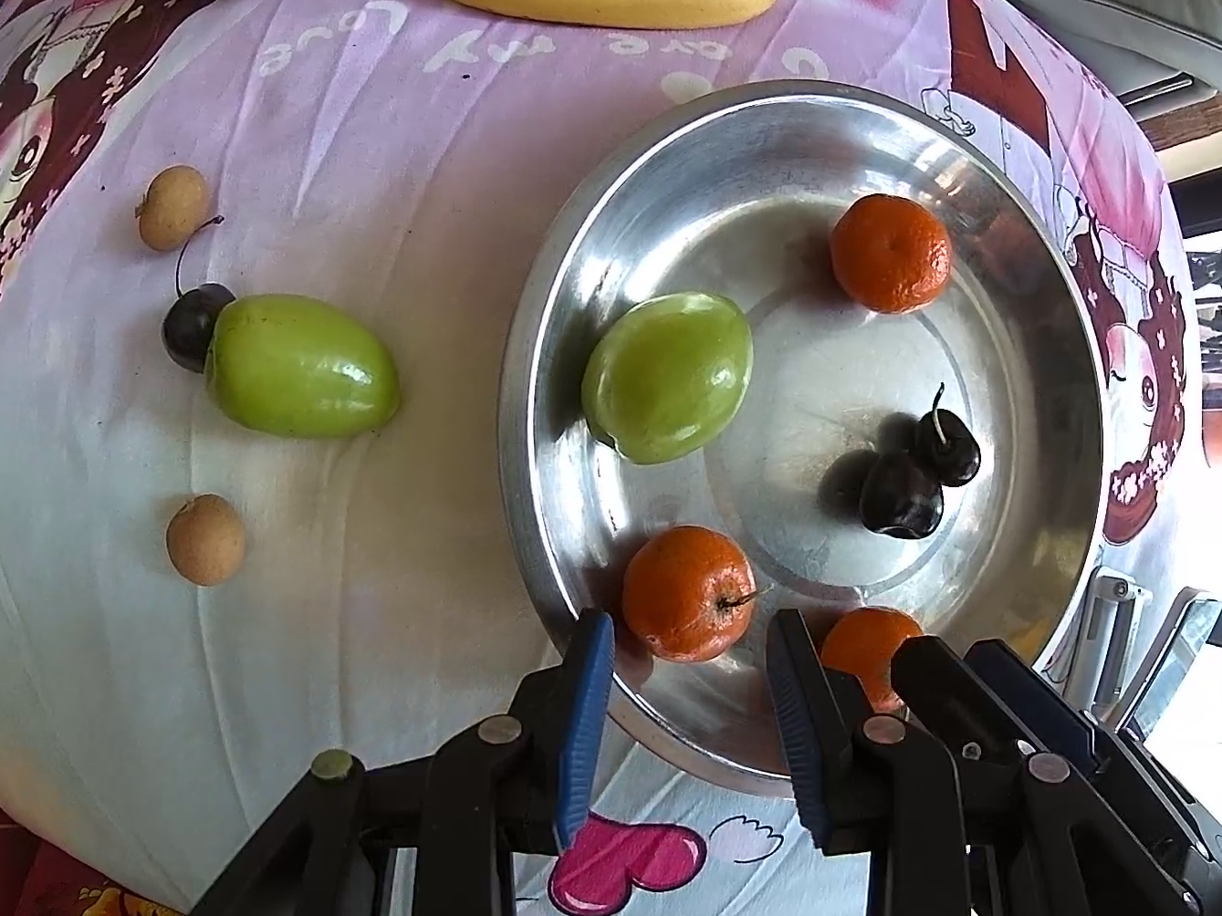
**Question:** what depth is the cartoon-printed cloth at <391, 146> at
**Answer:** 13.3 centimeters.

**Question:** How broad is the green fruit at <665, 380>?
**Answer:** 3.8 centimeters.

